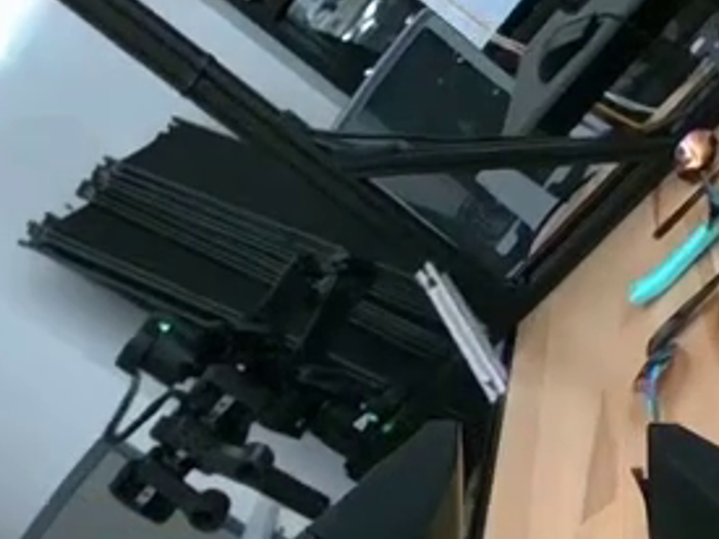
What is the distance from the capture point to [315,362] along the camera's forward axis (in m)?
0.948

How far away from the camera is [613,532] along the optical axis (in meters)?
0.435

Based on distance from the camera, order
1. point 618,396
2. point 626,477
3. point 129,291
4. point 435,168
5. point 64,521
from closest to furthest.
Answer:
point 626,477 < point 618,396 < point 435,168 < point 64,521 < point 129,291

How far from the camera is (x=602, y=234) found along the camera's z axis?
761 millimetres

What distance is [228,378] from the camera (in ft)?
2.837

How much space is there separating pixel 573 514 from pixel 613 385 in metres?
0.103

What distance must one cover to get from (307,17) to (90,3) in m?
3.298

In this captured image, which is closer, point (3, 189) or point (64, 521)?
point (64, 521)

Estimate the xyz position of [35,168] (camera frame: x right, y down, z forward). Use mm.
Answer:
(-1181, -370, 3368)

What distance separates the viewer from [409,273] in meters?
0.830

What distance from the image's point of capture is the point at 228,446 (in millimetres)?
807

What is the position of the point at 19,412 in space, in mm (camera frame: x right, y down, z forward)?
(-1143, 491, 3072)

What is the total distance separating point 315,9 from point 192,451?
11.106 ft

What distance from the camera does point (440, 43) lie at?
2.141m

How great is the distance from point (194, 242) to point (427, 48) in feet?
4.897

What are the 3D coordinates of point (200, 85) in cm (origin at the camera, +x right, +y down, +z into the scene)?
(-13.8, -16.4, 79.4)

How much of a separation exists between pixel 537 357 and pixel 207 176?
2.770m

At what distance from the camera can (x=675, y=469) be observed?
8.6 cm

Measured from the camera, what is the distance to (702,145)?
650 mm

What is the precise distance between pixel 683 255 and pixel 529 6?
9.785ft

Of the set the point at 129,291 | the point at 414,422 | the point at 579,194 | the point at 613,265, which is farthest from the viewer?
the point at 129,291

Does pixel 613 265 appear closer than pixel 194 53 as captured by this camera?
Yes

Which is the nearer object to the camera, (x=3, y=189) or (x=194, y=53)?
(x=194, y=53)
